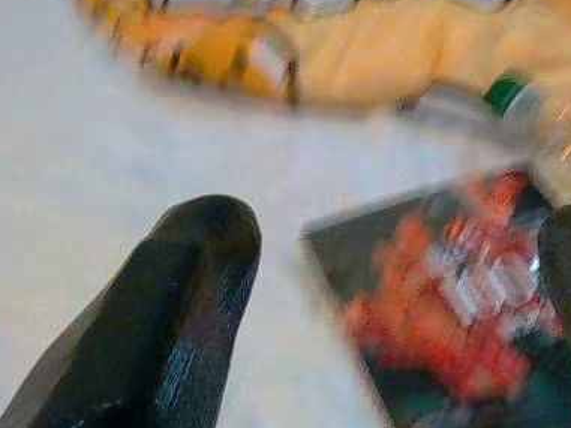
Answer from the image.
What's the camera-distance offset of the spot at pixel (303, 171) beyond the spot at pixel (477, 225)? 6.6 cm.
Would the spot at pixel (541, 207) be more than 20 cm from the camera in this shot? Yes.
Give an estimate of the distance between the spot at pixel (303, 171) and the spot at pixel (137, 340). 31.2 cm.
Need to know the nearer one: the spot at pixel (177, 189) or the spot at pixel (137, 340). The spot at pixel (137, 340).
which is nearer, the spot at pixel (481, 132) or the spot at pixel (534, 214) The spot at pixel (534, 214).
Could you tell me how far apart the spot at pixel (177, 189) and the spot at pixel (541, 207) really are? 20.8 cm.
